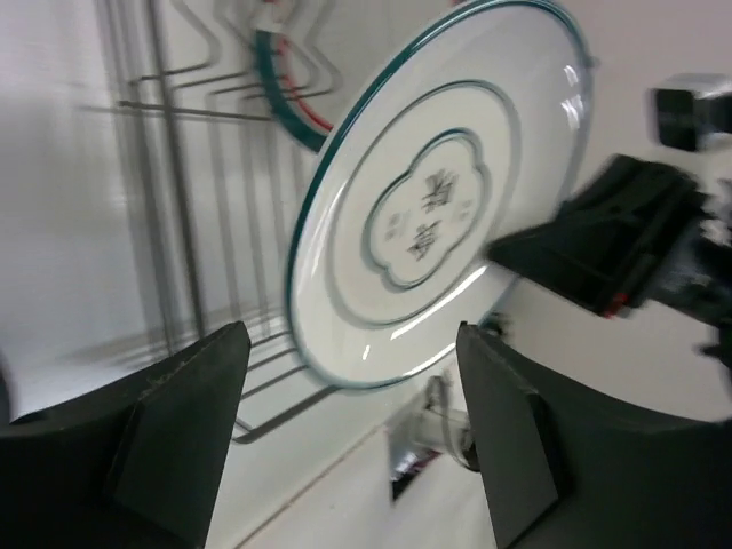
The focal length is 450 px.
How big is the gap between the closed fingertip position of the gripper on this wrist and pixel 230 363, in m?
0.040

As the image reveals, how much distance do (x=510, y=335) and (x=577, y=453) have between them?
102.9cm

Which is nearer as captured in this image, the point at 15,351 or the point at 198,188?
the point at 15,351

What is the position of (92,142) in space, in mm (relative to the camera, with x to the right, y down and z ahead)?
(-182, -87, 290)

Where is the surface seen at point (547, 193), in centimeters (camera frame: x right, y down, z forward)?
(10.9, -5.0, 27.5)

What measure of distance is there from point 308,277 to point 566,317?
0.919m

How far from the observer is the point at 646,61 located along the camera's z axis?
82.2cm

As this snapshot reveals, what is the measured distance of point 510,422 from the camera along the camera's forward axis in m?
0.090

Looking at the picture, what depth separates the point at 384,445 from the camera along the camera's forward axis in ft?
1.993

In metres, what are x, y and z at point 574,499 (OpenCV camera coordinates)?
(0.029, 0.032, 0.064)

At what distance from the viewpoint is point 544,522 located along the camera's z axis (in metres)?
0.075

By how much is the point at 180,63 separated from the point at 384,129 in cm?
26.4

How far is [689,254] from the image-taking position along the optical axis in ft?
0.930

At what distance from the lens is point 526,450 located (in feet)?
0.266

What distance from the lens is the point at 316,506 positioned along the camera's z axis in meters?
0.493

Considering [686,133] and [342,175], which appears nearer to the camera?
[342,175]

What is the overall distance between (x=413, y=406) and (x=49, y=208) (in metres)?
0.529

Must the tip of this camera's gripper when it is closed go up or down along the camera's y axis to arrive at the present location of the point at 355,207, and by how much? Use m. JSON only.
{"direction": "up", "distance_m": 0.043}

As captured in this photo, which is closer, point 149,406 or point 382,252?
point 149,406

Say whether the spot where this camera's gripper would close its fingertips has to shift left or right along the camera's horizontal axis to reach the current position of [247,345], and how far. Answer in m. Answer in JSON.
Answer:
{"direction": "left", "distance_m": 0.033}

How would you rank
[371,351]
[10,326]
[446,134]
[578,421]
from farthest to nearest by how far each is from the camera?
[10,326] > [371,351] > [446,134] > [578,421]

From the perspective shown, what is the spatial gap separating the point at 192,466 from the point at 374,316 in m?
0.118

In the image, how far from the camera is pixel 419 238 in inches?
8.13

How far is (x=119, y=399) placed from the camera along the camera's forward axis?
8.1 cm

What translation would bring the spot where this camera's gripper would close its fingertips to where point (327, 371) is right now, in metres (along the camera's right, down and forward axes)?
(-0.011, 0.022, 0.042)

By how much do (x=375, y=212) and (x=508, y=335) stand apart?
93.9 cm

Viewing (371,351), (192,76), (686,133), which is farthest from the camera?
(192,76)
